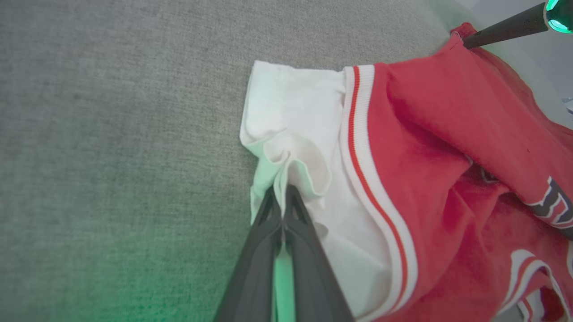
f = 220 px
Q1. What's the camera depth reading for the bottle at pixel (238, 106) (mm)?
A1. I can't find the bottle in this picture.

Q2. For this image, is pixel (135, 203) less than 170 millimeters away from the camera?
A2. Yep

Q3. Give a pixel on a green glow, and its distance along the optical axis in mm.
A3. (134, 277), 75 millimeters

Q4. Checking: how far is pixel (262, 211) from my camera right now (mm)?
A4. Roughly 78 millimeters.

